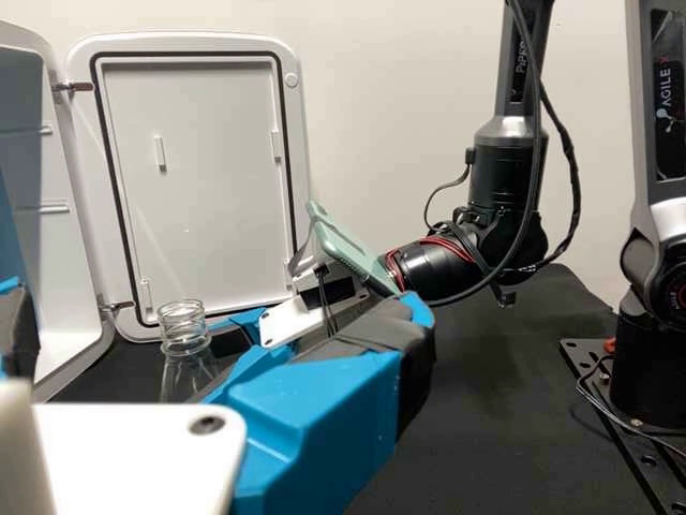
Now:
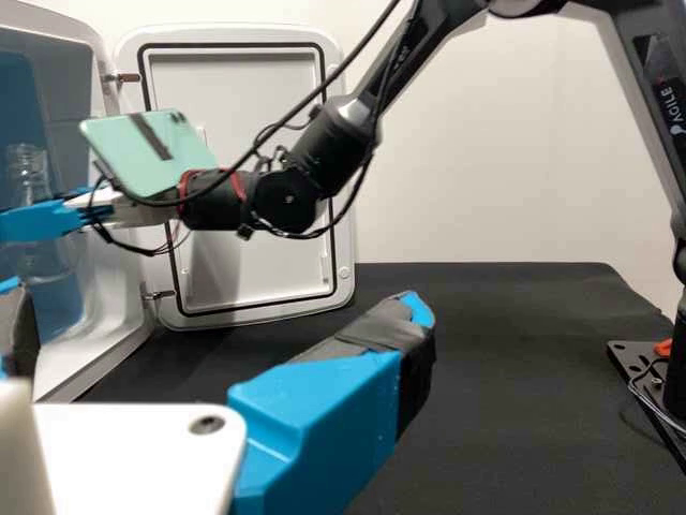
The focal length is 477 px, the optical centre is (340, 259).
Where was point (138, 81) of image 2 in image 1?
[91, 89]
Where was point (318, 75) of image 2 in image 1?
[276, 84]
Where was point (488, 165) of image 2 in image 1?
[447, 171]
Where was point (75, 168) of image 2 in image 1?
[26, 179]
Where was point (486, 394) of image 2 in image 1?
[444, 395]
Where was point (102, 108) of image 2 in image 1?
[53, 118]
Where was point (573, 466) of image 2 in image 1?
[526, 462]
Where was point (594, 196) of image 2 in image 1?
[549, 199]
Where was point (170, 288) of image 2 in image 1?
[129, 298]
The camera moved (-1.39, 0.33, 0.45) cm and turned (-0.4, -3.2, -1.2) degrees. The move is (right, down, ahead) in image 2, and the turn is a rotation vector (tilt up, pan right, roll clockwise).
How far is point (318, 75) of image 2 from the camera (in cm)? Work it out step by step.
In image 1: (276, 84)
Lens distortion: small
Without the rotation = (276, 84) rotated by (0.4, 3.2, 1.2) degrees = (307, 80)
Disparity in x = 307 − 318 = -11 px
Pixels from centre = 307 − 340 = -33 px
Depth = (focal length × move right − pixels from centre × move ahead) ÷ disparity = (477 × (-1.39) − (-33) × 0.45) ÷ (-11) = (-663.03 − (-14.85)) ÷ (-11) = -648.18 ÷ (-11) = 58.9 cm
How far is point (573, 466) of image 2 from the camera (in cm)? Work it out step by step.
In image 1: (526, 462)
Lens distortion: small
Without the rotation = (526, 462) rotated by (0.4, 3.2, 1.2) degrees = (552, 467)
Disparity in x = 552 − 573 = -21 px
Pixels from centre = 552 − 340 = 212 px
Depth = (focal length × move right − pixels from centre × move ahead) ÷ disparity = (477 × (-1.39) − 212 × 0.45) ÷ (-21) = (-663.03 − 95.4) ÷ (-21) = -758.43 ÷ (-21) = 36.1 cm
